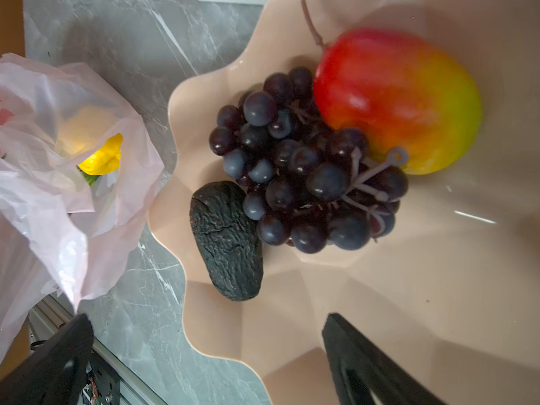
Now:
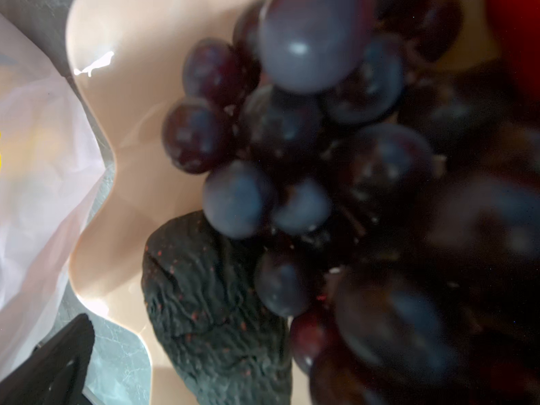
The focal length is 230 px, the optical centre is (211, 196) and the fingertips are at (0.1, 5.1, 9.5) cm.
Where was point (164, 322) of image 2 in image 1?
[201, 227]
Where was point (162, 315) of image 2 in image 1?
[200, 223]
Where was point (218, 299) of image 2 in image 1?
[227, 216]
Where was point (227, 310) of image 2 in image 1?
[231, 221]
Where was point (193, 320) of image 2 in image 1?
[215, 224]
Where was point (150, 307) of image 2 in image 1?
[194, 221]
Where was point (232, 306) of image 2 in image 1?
[233, 219]
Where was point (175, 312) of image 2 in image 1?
[207, 221]
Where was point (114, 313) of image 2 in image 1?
[166, 242]
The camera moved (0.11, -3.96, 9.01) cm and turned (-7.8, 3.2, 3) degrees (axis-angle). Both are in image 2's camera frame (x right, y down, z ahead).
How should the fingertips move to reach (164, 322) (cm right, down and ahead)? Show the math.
Same point in image 1: (201, 227)
Lens distortion: small
With the camera's turn undone = (201, 227) rotated by (7.8, -3.2, -3) degrees = (189, 196)
Disparity in y = 196 - 322 = -126 px
Pixels from centre = 196 - 196 = 0 px
Depth = (focal length × move down - pixels from centre × move ahead) / disparity = (230 × (-3.96) - 0 × 9.01) / (-126) = (-910.8 - 0) / (-126) = -910.8 / (-126) = 7.2 cm
Right of the camera ≈ -1.5 cm
Down from the camera ≈ 3.7 cm
From the fingertips = (right, down, depth) - fingertips = (-1.5, 3.7, 7.2) - (0.1, 5.1, 9.5) = (-1.6, -1.4, -2.3) cm
Would closing now pinch that exact spot? no
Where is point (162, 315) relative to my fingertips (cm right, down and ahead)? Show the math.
Same point in image 1: (200, 223)
Lens distortion: small
With the camera's turn undone = (200, 223) rotated by (7.8, -3.2, -3) degrees = (188, 192)
Disparity in y = 192 - 315 = -123 px
Pixels from centre = 192 - 196 = -4 px
Depth = (focal length × move down - pixels from centre × move ahead) / disparity = (230 × (-3.96) - (-4) × 9.01) / (-123) = (-910.8 - (-36.04)) / (-123) = -874.76 / (-123) = 7.1 cm
Right of the camera ≈ -1.5 cm
Down from the camera ≈ 3.5 cm
From the fingertips = (right, down, depth) - fingertips = (-1.5, 3.5, 7.1) - (0.1, 5.1, 9.5) = (-1.6, -1.6, -2.4) cm
Would closing now pinch that exact spot? no
